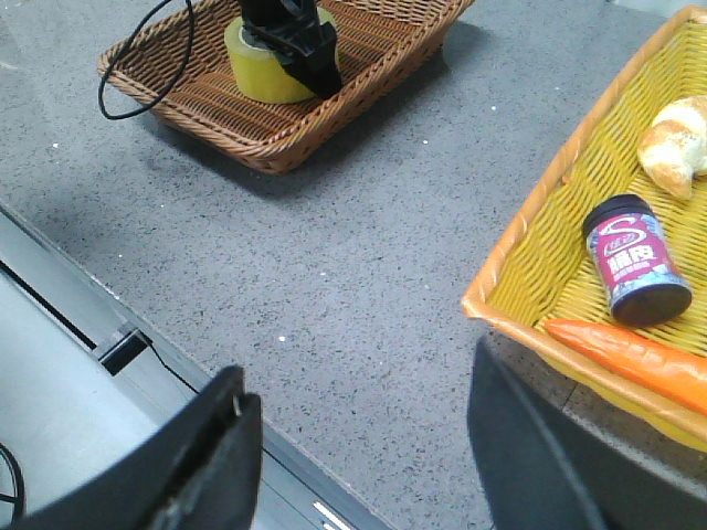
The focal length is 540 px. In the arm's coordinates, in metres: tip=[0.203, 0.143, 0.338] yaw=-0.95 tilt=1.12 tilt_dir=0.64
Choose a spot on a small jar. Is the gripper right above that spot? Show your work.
Small jar: at (649, 293)
Spot straight below the gripper: below the image
Offset right in the image: about 0.169 m
Offset up in the image: about 0.153 m
Image right, in the arm's axes = (cos(yaw), sin(yaw)) = (cos(-0.95), sin(-0.95)) = (0.582, -0.813)
Image up, in the arm's axes = (-sin(yaw), cos(yaw)) = (0.813, 0.582)
Move = offset right * image right + offset up * image up = 0.169 * (0.582, -0.813) + 0.153 * (0.813, 0.582) = (0.223, -0.048) m
Target = tip + move = (0.203, 0.143) + (0.223, -0.048) = (0.426, 0.095) m
Distance to move = sqrt(0.223^2 + (-0.048)^2) = 0.228 m
Lined up (within 0.02 m)? 0.228 >= 0.02, so no
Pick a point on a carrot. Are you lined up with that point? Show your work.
Carrot: at (674, 372)
Spot straight below the gripper: below the image
Offset right in the image: about 0.168 m
Offset up in the image: about 0.105 m
Image right, in the arm's axes = (cos(yaw), sin(yaw)) = (cos(-0.95), sin(-0.95)) = (0.582, -0.813)
Image up, in the arm's axes = (-sin(yaw), cos(yaw)) = (0.813, 0.582)
Move = offset right * image right + offset up * image up = 0.168 * (0.582, -0.813) + 0.105 * (0.813, 0.582) = (0.183, -0.075) m
Target = tip + move = (0.203, 0.143) + (0.183, -0.075) = (0.386, 0.068) m
Distance to move = sqrt(0.183^2 + (-0.075)^2) = 0.198 m
Lined up (within 0.02 m)? 0.198 >= 0.02, so no
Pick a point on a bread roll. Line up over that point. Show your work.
Bread roll: at (674, 146)
Spot straight below the gripper: below the image
Offset right in the image: about 0.235 m
Offset up in the image: about 0.288 m
Image right, in the arm's axes = (cos(yaw), sin(yaw)) = (cos(-0.95), sin(-0.95)) = (0.582, -0.813)
Image up, in the arm's axes = (-sin(yaw), cos(yaw)) = (0.813, 0.582)
Move = offset right * image right + offset up * image up = 0.235 * (0.582, -0.813) + 0.288 * (0.813, 0.582) = (0.371, -0.023) m
Target = tip + move = (0.203, 0.143) + (0.371, -0.023) = (0.574, 0.120) m
Distance to move = sqrt(0.371^2 + (-0.023)^2) = 0.372 m
Already lined up (within 0.02 m)? 0.372 >= 0.02, so no
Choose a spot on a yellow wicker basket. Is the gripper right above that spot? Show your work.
Yellow wicker basket: at (538, 276)
Spot straight below the gripper: below the image
Offset right in the image: about 0.112 m
Offset up in the image: about 0.181 m
Image right, in the arm's axes = (cos(yaw), sin(yaw)) = (cos(-0.95), sin(-0.95)) = (0.582, -0.813)
Image up, in the arm's axes = (-sin(yaw), cos(yaw)) = (0.813, 0.582)
Move = offset right * image right + offset up * image up = 0.112 * (0.582, -0.813) + 0.181 * (0.813, 0.582) = (0.212, 0.014) m
Target = tip + move = (0.203, 0.143) + (0.212, 0.014) = (0.415, 0.157) m
Distance to move = sqrt(0.212^2 + 0.014^2) = 0.212 m
Lined up (within 0.02 m)? 0.212 >= 0.02, so no
